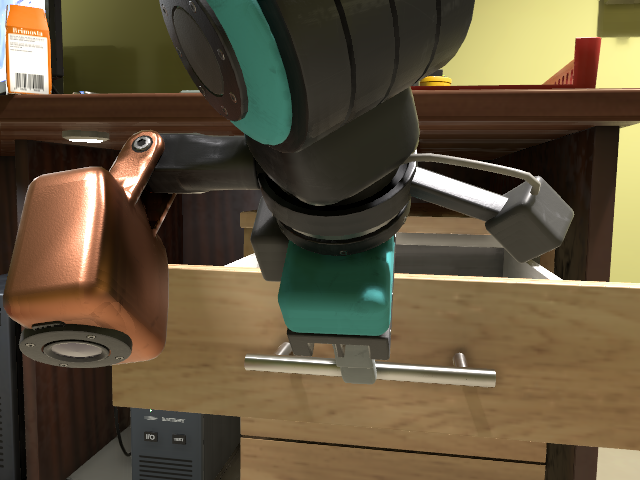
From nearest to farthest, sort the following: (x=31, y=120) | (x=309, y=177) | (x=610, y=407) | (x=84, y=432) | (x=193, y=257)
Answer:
1. (x=309, y=177)
2. (x=610, y=407)
3. (x=31, y=120)
4. (x=84, y=432)
5. (x=193, y=257)

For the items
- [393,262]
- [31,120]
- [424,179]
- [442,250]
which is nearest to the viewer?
[424,179]

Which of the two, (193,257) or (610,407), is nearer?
(610,407)

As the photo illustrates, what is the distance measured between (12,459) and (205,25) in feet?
4.232

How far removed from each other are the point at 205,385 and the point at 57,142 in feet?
2.898

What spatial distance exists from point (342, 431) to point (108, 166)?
89.1 centimetres

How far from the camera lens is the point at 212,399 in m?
0.450

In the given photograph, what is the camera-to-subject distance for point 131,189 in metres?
0.241

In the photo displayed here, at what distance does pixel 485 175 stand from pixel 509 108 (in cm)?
102.6

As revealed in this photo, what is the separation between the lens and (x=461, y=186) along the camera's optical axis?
0.781 ft

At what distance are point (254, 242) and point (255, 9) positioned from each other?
0.142m

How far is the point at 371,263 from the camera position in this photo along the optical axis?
0.807 feet

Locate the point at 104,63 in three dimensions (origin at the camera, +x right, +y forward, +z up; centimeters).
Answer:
(-70.2, 186.6, 57.5)

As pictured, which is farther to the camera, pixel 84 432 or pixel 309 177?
pixel 84 432

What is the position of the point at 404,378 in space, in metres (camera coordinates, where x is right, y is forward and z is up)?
(0.056, 0.378, -0.091)

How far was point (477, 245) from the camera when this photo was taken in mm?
760

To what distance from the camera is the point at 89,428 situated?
4.307ft

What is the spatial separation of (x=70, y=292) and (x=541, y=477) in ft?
2.416

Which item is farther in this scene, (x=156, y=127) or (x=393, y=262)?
(x=156, y=127)

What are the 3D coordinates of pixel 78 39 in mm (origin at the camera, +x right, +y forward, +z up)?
(-790, 1873, 656)

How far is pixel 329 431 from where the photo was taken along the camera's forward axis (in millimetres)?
798

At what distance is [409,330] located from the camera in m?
0.419

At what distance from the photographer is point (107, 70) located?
6.124 ft
